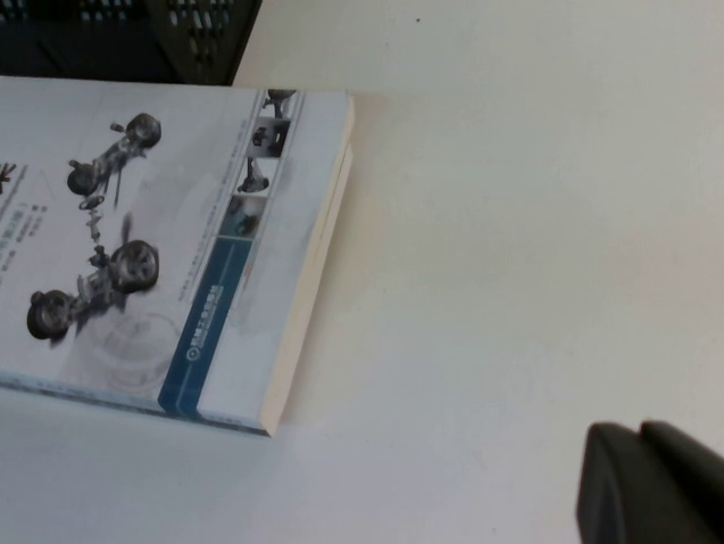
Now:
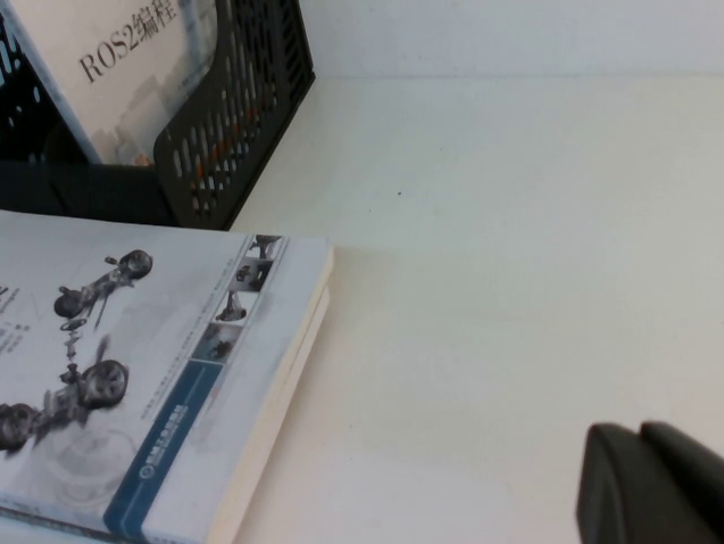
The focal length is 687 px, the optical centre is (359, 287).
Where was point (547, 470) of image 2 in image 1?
[584, 325]
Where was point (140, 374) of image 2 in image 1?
[170, 255]
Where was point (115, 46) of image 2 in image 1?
out of view
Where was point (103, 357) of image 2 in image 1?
[129, 238]
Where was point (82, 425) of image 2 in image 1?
[121, 309]
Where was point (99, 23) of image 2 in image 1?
out of view
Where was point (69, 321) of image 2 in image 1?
[87, 199]
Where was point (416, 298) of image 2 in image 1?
[443, 148]
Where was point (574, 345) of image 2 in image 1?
[612, 191]
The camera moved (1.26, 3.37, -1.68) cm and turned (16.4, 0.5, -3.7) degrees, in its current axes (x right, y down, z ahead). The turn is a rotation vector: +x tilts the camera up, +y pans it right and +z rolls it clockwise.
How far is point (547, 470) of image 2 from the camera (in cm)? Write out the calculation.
In image 1: (584, 325)
Lens distortion: small
Corrected for the turn = (584, 325) rotated by (-16.4, -0.5, 3.7) degrees = (582, 546)
Parallax in y = 546 - 470 = 76 px
Pixels from centre = 546 - 287 = 259 px
Depth = (focal length × move down - pixels from centre × move ahead) / parallax = (687 × 3.37 - 259 × (-1.68)) / 76 = (2315.19 - (-435.12)) / 76 = 2750.31 / 76 = 36.2 cm
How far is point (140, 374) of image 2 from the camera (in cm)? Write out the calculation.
In image 1: (170, 255)
Lens distortion: small
Corrected for the turn = (170, 255) rotated by (-16.4, -0.5, 3.7) degrees = (155, 442)
Parallax in y = 442 - 374 = 68 px
Pixels from centre = 442 - 287 = 155 px
Depth = (focal length × move down - pixels from centre × move ahead) / parallax = (687 × 3.37 - 155 × (-1.68)) / 68 = (2315.19 - (-260.4)) / 68 = 2575.59 / 68 = 37.9 cm
